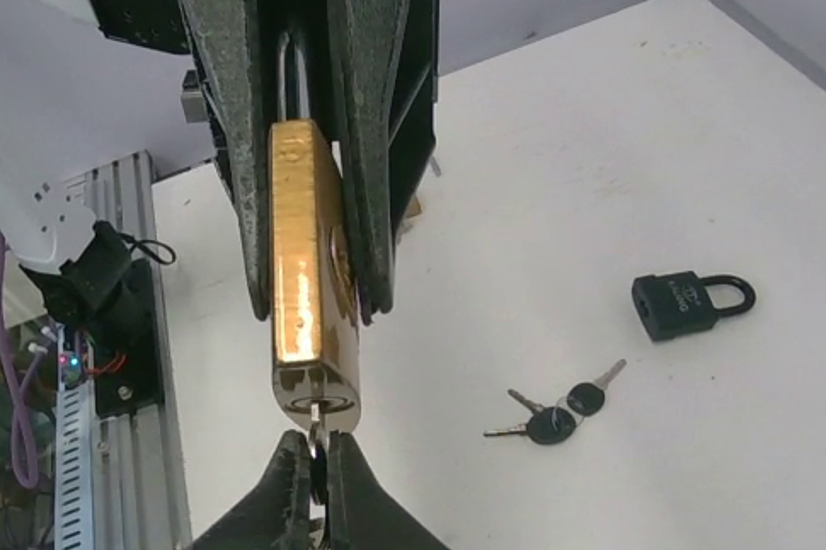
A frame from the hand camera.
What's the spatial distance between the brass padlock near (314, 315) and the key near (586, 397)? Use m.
Around 0.464 meters.

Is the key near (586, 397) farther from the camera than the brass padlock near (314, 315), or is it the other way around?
Probably the key.

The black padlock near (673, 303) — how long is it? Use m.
Estimated 0.096 meters.

